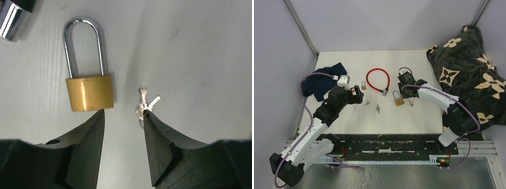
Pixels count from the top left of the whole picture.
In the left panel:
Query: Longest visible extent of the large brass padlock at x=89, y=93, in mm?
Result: About 114mm, I think.
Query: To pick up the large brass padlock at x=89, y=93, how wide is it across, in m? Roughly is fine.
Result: Best guess: 0.05m.
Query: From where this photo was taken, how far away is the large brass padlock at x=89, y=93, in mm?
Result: Around 196mm.
